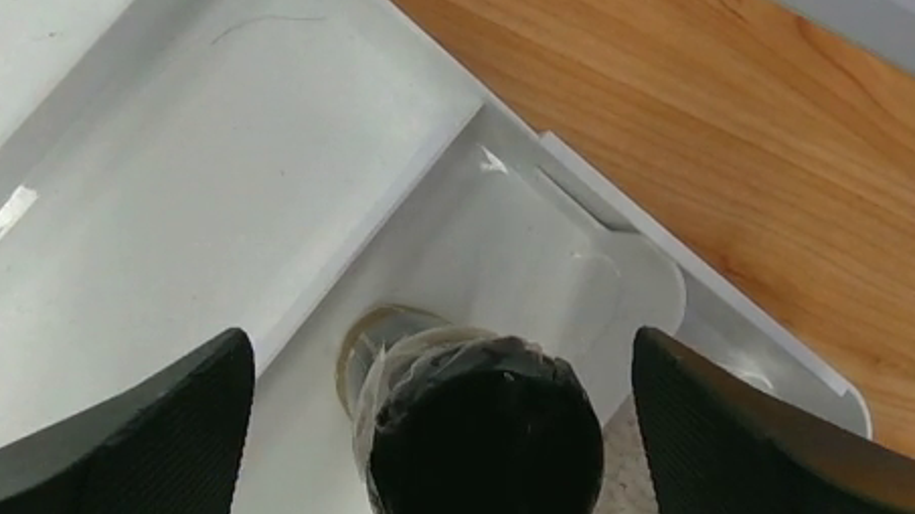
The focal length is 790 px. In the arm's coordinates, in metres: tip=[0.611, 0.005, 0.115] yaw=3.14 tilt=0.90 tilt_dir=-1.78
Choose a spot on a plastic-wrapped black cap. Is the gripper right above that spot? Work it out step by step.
Plastic-wrapped black cap: at (486, 444)
Spot straight below the gripper: (443, 346)
Gap right in the image ≈ 0.002 m
Gap up in the image ≈ -0.013 m
Image right, in the arm's axes = (cos(yaw), sin(yaw)) = (cos(3.14), sin(3.14)) = (-1.000, 0.002)
Image up, in the arm's axes = (-sin(yaw), cos(yaw)) = (-0.002, -1.000)
Move = gap right · image right + gap up · image up = 0.002 · (-1.000, 0.002) + (-0.013) · (-0.002, -1.000) = (-0.002, 0.013) m
Target = tip + move = (0.611, 0.005) + (-0.002, 0.013) = (0.609, 0.018) m
Distance to move = √((-0.002)² + 0.013²) = 0.013 m
Lined up (within 0.02 m)? 0.013 < 0.02, so yes
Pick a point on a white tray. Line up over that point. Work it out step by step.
White tray: at (235, 142)
Spot straight below the gripper: (443, 346)
Gap right in the image ≈ -0.040 m
Gap up in the image ≈ 0.048 m
Image right, in the arm's axes = (cos(yaw), sin(yaw)) = (cos(3.14), sin(3.14)) = (-1.000, 0.002)
Image up, in the arm's axes = (-sin(yaw), cos(yaw)) = (-0.002, -1.000)
Move = gap right · image right + gap up · image up = -0.040 · (-1.000, 0.002) + 0.048 · (-0.002, -1.000) = (0.040, -0.048) m
Target = tip + move = (0.611, 0.005) + (0.040, -0.048) = (0.651, -0.043) m
Distance to move = √(0.040² + (-0.048)²) = 0.062 m
Lined up already (within 0.02 m)? 0.062 ≥ 0.02, so no
